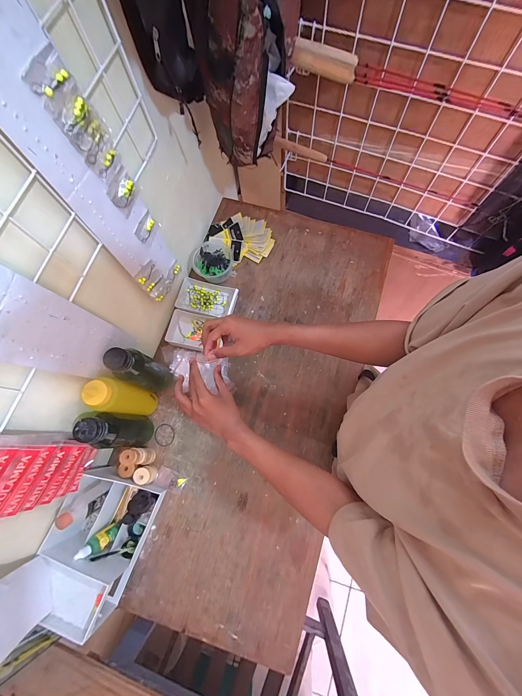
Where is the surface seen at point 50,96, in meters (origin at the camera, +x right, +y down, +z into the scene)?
(-0.209, -0.250, 0.299)

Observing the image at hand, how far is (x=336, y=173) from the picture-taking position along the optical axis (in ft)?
2.282

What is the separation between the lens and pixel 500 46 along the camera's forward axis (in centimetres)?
41.7

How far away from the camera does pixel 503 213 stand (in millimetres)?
597

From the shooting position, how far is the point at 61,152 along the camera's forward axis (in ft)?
1.074

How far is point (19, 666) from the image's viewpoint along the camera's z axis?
0.403 metres

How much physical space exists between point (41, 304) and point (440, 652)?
50.1cm

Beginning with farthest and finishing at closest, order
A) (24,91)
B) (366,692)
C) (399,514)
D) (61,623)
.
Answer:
(366,692) > (61,623) > (24,91) > (399,514)

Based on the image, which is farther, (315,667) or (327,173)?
(315,667)

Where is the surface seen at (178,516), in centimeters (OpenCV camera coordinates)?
(-17.2, 36.0, 56.3)

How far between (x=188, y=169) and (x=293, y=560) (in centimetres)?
85.3

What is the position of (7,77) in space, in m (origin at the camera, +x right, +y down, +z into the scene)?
(-0.224, -0.239, 0.268)

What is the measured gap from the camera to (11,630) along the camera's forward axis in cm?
37.0

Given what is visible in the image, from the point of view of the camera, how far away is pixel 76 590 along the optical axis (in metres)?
0.468

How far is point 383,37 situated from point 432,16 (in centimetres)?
6.8

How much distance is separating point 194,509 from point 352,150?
34.28 inches

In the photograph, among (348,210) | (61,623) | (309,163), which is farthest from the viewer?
(348,210)

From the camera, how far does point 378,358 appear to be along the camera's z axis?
0.430 metres

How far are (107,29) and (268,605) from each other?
93.2 centimetres

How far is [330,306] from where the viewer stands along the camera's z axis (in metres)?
0.688

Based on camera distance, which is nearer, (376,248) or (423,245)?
(376,248)

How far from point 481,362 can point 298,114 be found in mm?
653

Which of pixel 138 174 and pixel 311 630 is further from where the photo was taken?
pixel 311 630
